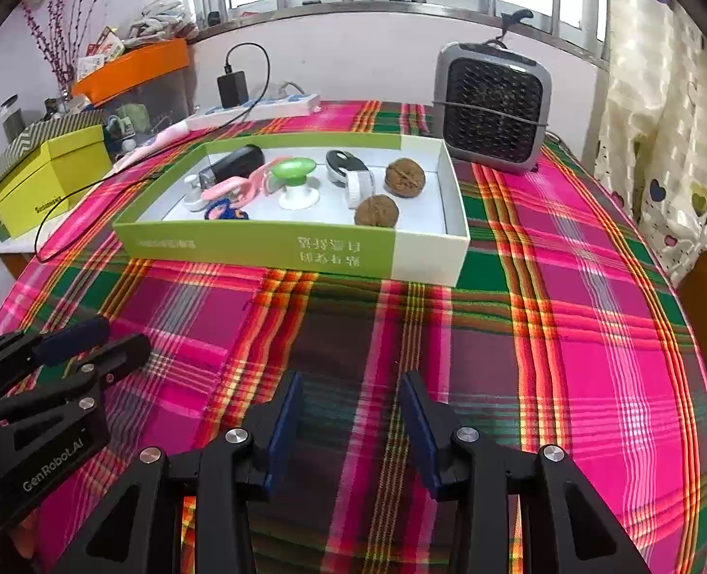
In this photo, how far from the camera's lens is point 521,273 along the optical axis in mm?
171

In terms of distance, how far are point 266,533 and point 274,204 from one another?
217 millimetres

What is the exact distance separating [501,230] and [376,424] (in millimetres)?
167

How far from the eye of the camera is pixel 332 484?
0.10 m

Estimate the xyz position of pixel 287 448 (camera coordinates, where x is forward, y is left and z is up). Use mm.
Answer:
(82, 21, -50)

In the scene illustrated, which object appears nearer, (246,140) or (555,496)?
(555,496)

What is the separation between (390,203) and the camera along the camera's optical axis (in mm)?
184

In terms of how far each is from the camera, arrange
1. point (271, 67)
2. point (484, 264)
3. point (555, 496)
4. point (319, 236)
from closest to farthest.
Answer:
point (555, 496), point (319, 236), point (484, 264), point (271, 67)

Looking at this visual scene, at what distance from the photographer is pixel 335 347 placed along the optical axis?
140 millimetres

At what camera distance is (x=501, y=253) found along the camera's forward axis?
7.23 inches

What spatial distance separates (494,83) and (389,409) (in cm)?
28.4

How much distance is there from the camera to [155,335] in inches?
5.71

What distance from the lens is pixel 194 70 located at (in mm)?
493

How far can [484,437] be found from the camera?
72 millimetres

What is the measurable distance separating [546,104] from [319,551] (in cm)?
36.0

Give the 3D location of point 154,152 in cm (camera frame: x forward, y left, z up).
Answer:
(38.1, 33.2, 23.3)

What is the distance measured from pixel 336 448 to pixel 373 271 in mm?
95

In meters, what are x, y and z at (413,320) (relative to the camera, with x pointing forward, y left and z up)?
(0.149, -0.031, -0.017)

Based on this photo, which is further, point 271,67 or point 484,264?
point 271,67

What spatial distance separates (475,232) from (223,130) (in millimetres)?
422

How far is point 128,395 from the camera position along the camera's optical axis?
0.388 ft

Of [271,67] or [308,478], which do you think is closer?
[308,478]

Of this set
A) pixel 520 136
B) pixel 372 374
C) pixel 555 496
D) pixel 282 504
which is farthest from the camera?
pixel 520 136
